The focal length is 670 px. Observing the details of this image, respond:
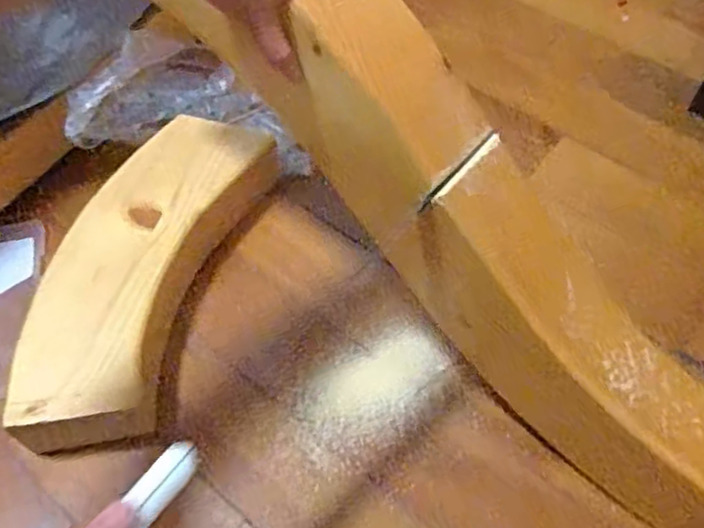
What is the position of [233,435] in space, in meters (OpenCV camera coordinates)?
(-0.102, 0.147, 0.576)

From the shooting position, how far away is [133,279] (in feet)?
1.94

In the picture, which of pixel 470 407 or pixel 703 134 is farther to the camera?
pixel 703 134

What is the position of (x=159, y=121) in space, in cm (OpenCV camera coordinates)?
(-19.9, -14.7, 69.0)

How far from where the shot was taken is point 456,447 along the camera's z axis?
57.3 centimetres

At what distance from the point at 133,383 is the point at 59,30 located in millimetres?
329

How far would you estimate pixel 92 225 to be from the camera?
0.61 meters

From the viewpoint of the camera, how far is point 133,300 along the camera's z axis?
1.901ft

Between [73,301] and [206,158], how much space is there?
0.601 ft

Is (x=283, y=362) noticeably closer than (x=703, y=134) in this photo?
Yes

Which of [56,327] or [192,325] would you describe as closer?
[56,327]

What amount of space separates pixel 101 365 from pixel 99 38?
1.007 ft

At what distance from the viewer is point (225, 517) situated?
541 mm

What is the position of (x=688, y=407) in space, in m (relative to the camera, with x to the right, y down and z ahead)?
(0.239, 0.102, 0.485)

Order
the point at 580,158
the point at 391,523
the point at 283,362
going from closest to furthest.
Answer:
the point at 391,523 < the point at 283,362 < the point at 580,158

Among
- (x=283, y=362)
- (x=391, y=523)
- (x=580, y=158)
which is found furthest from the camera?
(x=580, y=158)

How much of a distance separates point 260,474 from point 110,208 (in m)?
0.28

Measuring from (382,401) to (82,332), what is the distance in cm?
26.2

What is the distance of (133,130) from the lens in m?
0.68

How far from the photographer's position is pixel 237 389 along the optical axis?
1.963 feet

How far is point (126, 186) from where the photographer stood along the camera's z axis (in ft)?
2.09

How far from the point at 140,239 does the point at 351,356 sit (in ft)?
0.73

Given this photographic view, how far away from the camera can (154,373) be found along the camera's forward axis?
0.60m
